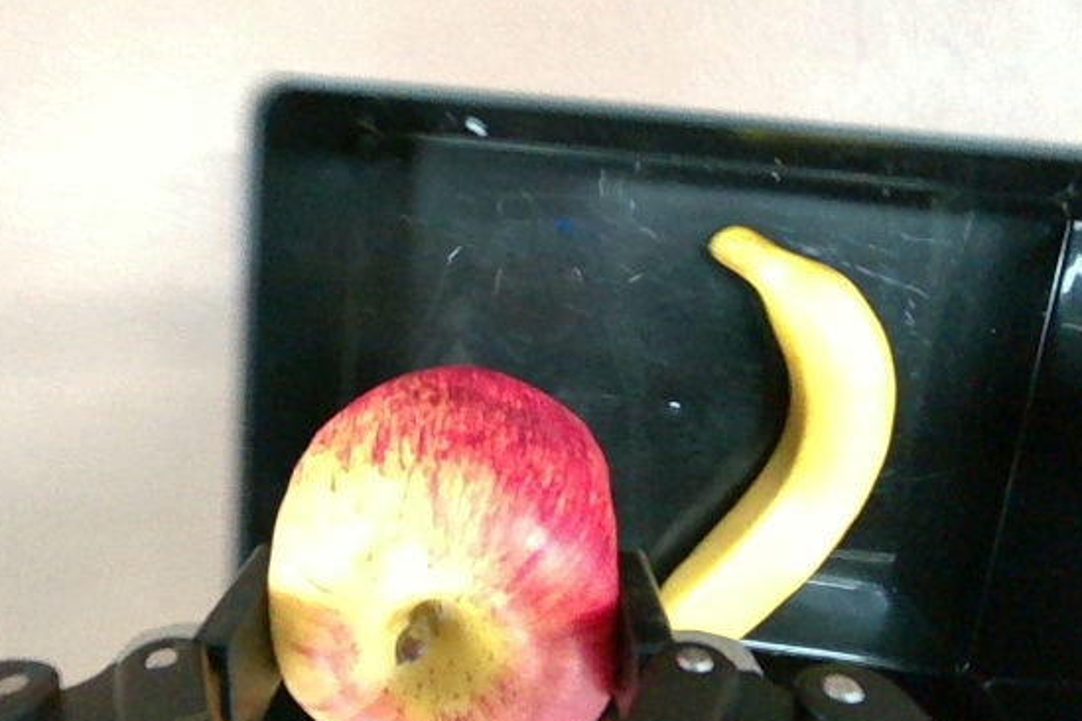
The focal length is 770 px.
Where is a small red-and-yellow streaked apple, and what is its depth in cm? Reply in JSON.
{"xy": [444, 570], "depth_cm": 12.5}
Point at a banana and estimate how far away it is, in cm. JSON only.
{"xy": [773, 540], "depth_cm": 31.0}
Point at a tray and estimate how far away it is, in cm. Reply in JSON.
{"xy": [519, 235], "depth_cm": 34.0}
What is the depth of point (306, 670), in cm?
13.2
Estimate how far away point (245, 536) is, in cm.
27.2
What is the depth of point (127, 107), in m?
0.35
